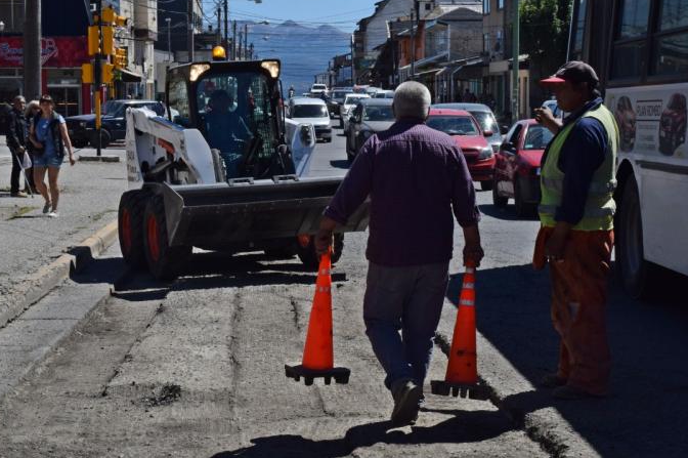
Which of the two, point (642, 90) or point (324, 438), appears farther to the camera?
point (642, 90)

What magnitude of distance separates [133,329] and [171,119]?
4.89 metres

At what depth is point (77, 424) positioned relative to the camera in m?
6.88

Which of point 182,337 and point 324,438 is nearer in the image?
point 324,438

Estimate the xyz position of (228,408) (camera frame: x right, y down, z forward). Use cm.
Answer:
(-67, 104, 722)

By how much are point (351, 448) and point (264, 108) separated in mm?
8581

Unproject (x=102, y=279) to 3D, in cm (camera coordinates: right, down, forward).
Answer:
(-251, 52, 1294)

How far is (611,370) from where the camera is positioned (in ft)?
26.2

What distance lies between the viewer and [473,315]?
7027 mm

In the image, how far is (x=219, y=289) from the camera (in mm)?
12034

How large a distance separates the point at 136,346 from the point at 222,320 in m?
1.21

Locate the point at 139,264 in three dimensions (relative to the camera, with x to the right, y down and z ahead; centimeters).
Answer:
(-226, 40, 1376)

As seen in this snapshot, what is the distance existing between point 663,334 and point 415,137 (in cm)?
376

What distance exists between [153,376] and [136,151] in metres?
7.26

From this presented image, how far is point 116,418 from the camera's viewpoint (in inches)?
276

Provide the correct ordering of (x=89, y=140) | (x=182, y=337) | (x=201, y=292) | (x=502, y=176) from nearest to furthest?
(x=182, y=337), (x=201, y=292), (x=502, y=176), (x=89, y=140)

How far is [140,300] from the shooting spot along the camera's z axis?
38.2ft

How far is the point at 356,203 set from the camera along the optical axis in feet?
21.8

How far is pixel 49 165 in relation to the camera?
1773 cm

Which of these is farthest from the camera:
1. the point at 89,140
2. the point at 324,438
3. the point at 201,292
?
the point at 89,140

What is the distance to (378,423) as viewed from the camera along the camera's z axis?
6.70 m

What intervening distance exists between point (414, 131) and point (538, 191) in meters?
13.1

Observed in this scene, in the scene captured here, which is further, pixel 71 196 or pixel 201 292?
pixel 71 196
